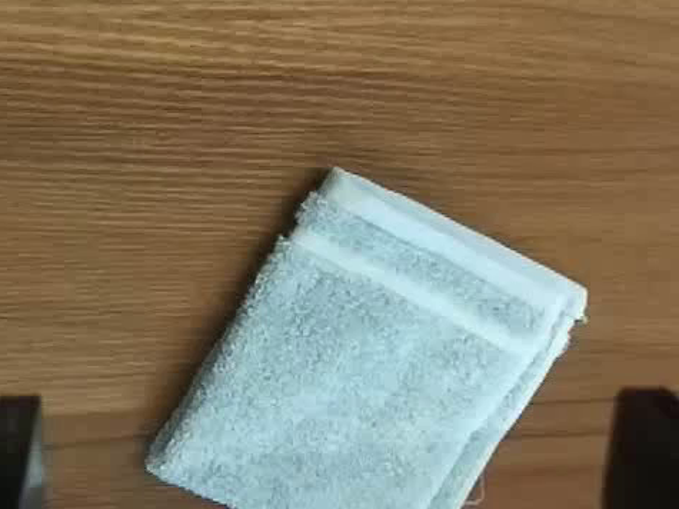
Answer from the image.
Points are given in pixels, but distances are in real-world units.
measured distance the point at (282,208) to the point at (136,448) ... 14 cm
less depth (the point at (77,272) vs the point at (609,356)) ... The point at (77,272)
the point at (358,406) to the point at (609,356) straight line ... 15 cm
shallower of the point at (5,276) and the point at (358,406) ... The point at (5,276)
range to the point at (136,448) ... 52 cm
